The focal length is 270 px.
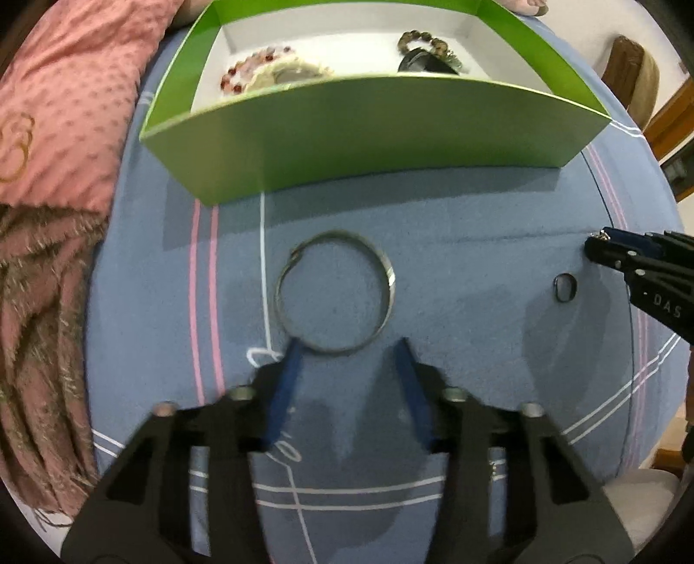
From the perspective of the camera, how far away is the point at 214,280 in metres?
0.137

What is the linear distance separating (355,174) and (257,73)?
98 millimetres

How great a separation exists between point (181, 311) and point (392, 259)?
124mm

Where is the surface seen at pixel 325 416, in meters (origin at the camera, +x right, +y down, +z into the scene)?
(-0.011, 0.071, 0.122)

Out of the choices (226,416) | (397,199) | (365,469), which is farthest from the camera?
(397,199)

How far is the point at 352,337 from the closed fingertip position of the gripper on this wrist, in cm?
0.5

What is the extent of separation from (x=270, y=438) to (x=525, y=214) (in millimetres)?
186

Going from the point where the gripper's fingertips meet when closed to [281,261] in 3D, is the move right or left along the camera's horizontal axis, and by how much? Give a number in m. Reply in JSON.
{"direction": "left", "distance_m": 0.035}

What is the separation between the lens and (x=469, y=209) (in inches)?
5.75

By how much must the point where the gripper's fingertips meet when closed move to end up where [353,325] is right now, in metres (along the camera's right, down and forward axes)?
(0.004, -0.010, 0.001)

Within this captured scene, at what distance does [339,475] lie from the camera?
11.4 centimetres

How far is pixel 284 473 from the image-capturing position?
4.46 inches

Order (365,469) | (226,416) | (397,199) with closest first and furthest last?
(226,416)
(365,469)
(397,199)

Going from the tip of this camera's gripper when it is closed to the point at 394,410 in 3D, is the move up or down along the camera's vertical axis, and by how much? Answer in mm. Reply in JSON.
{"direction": "down", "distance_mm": 33}

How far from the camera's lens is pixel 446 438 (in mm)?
61

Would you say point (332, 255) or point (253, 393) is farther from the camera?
point (332, 255)

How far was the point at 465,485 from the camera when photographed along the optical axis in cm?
4.2

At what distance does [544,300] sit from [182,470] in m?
0.194

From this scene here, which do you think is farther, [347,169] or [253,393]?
[347,169]

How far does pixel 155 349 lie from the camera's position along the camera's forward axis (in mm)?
127

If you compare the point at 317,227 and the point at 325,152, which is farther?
the point at 317,227

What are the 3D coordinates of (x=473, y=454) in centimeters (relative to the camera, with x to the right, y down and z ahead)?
(3.2, 4.5, 5.0)

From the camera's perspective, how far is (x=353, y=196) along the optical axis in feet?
0.483

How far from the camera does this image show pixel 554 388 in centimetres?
12.1

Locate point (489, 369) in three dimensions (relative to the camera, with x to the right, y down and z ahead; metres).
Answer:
(0.078, 0.051, 0.126)

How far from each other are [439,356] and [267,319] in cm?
9.1

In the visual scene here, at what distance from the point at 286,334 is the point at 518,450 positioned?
11.4 cm
